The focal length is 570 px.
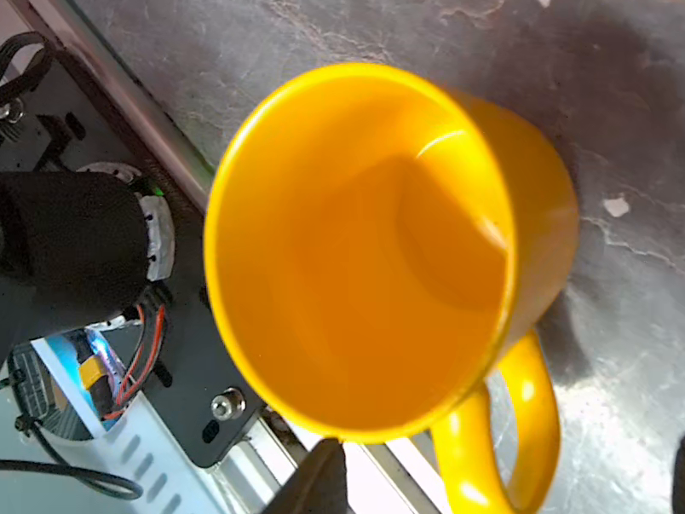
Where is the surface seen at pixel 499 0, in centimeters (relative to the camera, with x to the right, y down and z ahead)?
(5.8, -9.1, 20.3)

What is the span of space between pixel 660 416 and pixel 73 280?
21.2 centimetres

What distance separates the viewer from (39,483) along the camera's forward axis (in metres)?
0.353

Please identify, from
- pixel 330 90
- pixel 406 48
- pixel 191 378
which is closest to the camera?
pixel 330 90

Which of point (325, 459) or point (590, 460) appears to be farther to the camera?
point (590, 460)

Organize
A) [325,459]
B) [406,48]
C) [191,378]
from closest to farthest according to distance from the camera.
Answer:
[325,459]
[406,48]
[191,378]

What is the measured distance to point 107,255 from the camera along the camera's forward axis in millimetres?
251

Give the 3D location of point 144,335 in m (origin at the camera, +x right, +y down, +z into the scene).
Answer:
(-0.079, 0.028, 0.288)

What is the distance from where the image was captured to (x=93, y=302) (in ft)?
0.826

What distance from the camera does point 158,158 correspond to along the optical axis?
0.295 meters

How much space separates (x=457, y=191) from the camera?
21.7cm

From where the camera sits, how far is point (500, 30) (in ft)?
0.669

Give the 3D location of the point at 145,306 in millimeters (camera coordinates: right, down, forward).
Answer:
(-78, 16, 284)

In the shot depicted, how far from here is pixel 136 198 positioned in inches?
10.58

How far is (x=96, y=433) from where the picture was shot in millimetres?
327

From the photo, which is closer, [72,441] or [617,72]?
[617,72]

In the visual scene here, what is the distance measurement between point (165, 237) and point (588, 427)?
7.37 inches

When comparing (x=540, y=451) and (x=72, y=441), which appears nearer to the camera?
(x=540, y=451)

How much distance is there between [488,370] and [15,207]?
0.172 m

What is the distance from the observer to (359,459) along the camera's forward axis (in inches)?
10.10

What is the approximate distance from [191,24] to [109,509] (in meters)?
0.215

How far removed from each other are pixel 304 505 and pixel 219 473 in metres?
0.216

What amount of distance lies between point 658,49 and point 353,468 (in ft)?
0.642
